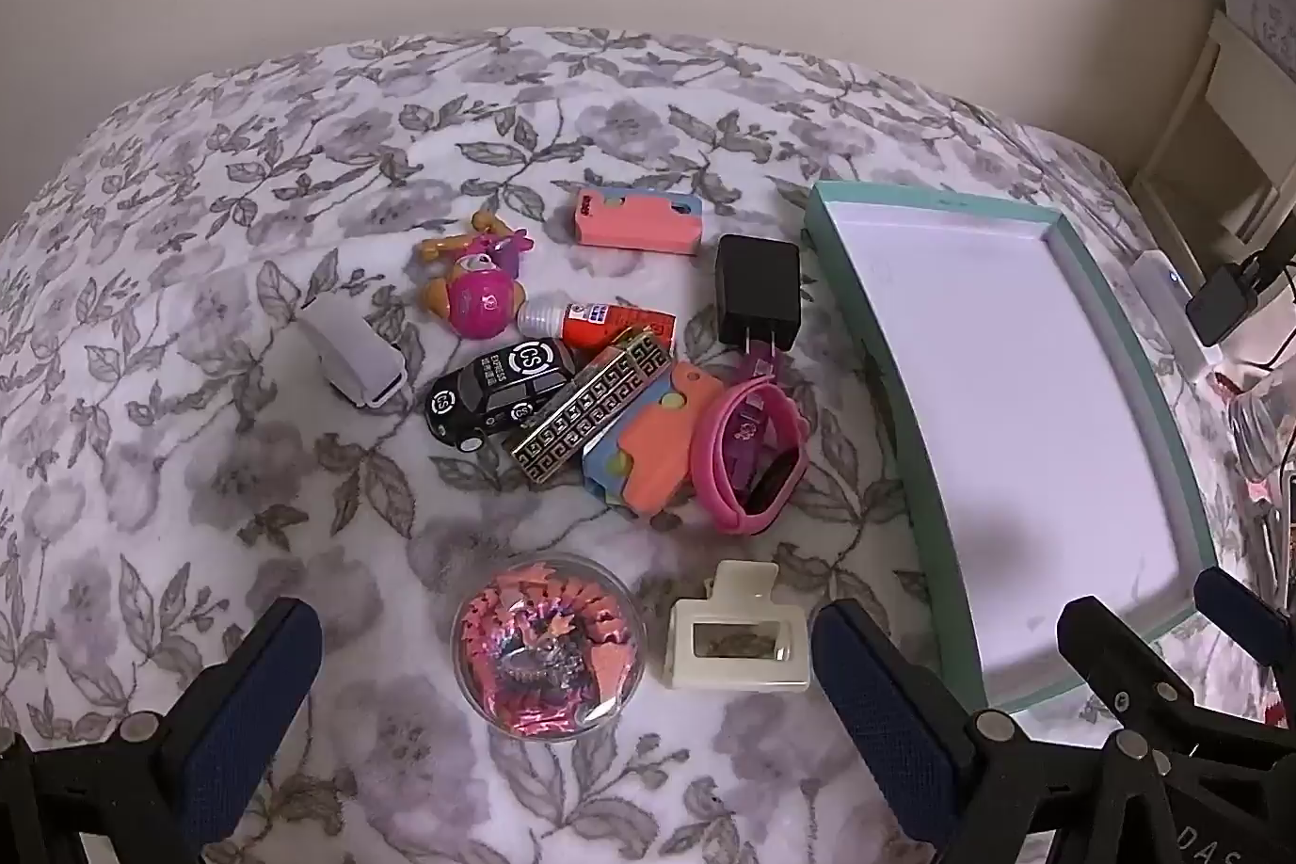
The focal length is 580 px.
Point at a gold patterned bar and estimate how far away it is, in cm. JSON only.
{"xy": [594, 408], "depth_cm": 24.2}
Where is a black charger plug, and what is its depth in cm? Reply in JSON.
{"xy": [758, 294], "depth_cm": 26.0}
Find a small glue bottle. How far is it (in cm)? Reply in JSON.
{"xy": [594, 322], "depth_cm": 26.5}
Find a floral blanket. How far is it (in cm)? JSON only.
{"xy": [143, 355], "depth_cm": 30.0}
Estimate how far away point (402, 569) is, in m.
0.24
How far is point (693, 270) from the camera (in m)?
0.30
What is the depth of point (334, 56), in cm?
47.1
